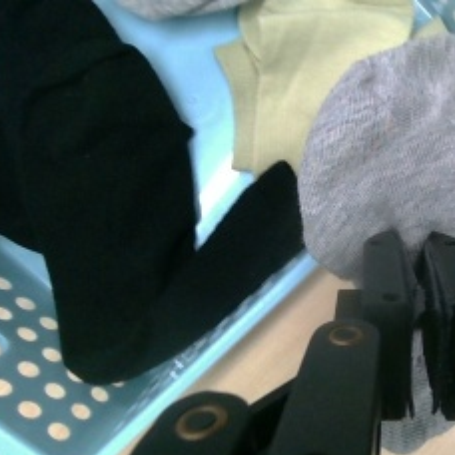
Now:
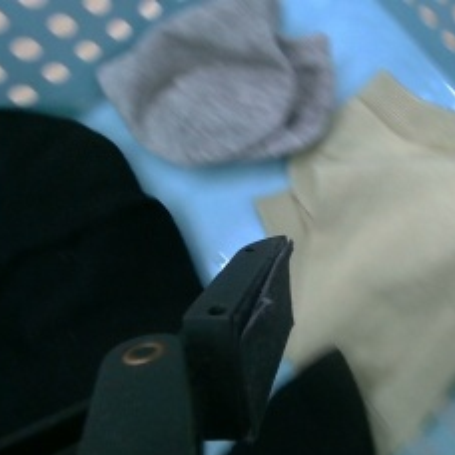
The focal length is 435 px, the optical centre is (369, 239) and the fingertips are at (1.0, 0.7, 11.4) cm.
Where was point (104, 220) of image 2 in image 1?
[97, 63]
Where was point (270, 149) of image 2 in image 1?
[221, 3]
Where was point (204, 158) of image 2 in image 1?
[169, 12]
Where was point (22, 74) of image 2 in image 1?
out of view
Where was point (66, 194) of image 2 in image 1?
[61, 43]
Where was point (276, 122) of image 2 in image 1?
out of view
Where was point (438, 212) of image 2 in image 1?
[358, 54]
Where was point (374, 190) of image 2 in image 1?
[307, 37]
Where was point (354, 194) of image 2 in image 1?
[291, 41]
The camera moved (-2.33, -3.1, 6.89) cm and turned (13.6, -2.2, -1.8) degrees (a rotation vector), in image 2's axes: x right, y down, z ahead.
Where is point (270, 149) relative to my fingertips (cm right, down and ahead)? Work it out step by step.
In image 1: (221, 3)
Lens distortion: small, but there's too little parallax to triangulate reliably
Depth ≈ 17.6 cm
Right of the camera = (x − centre x) × depth ÷ focal length = (270 − 369) × 17.6 ÷ 435 = -4.0 cm
Down from the camera = (y − centre y) × depth ÷ focal length = (149 − 239) × 17.6 ÷ 435 = -3.6 cm
From the fingertips = (right, down, depth) − fingertips = (-4.0, -3.6, 17.6) − (1.0, 0.7, 11.4) = (-5.0, -4.3, 6.2) cm
Between the fingers? no
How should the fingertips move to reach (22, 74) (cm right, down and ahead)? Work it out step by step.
In image 1: out of view, so can't triangulate
Depth ≈ 16.2 cm
Right of the camera ≈ -13.1 cm
Down from the camera ≈ -6.2 cm
From the fingertips = (right, down, depth) − fingertips = (-13.1, -6.2, 16.2) − (1.0, 0.7, 11.4) = (-14.1, -6.9, 4.8) cm
Between the fingers? no
